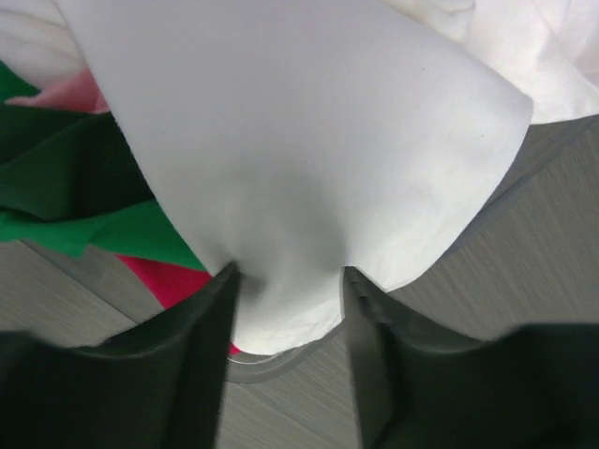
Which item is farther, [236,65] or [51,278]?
[51,278]

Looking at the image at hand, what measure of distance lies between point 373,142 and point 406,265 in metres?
0.064

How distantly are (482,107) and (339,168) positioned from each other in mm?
78

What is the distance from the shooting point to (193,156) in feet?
0.410

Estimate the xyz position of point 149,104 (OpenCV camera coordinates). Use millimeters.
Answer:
(-49, -39, 120)

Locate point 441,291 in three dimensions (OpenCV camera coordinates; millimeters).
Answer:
(155, 74, 400)

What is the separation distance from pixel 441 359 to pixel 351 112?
11.1 cm

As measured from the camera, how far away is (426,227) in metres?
0.171

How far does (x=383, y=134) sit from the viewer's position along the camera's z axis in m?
0.149

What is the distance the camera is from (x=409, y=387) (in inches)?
2.57

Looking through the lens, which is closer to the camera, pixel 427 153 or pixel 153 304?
pixel 427 153

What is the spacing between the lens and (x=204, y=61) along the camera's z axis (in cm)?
12.4

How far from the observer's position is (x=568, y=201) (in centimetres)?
40.2

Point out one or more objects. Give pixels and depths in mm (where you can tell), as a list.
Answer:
- white t-shirt (300,168): 136 mm
- green t-shirt (84,224)
- red t-shirt (178,282)

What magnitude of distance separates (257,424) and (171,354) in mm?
389

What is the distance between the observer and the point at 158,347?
0.068 metres

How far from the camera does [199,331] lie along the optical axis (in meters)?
0.088

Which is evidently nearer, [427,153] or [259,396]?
[427,153]
